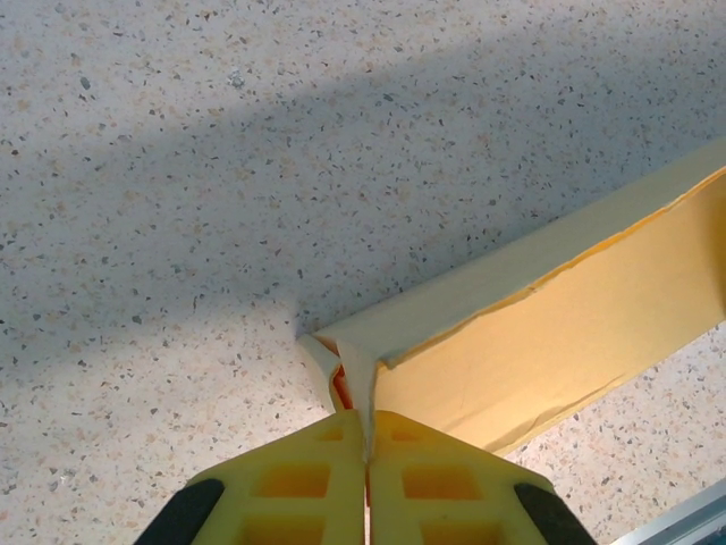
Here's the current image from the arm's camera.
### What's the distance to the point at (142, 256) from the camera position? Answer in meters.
0.192 meters

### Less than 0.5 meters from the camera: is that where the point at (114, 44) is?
Yes

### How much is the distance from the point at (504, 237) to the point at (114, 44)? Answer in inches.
8.0 inches

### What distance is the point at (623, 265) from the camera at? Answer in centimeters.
22.1 centimeters

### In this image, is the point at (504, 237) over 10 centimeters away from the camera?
Yes

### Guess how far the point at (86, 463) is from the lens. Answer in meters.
0.183 meters

